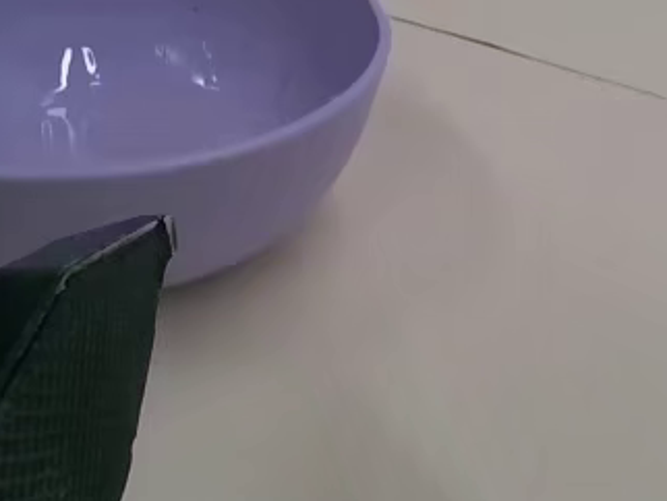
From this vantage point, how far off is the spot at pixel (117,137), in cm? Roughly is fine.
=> approximately 24 cm
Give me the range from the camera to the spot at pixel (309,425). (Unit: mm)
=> approximately 175 mm
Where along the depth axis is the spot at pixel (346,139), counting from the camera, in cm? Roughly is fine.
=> approximately 19 cm
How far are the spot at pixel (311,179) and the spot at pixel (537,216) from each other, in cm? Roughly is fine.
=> approximately 8 cm
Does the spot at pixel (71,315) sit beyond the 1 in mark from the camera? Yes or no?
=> yes
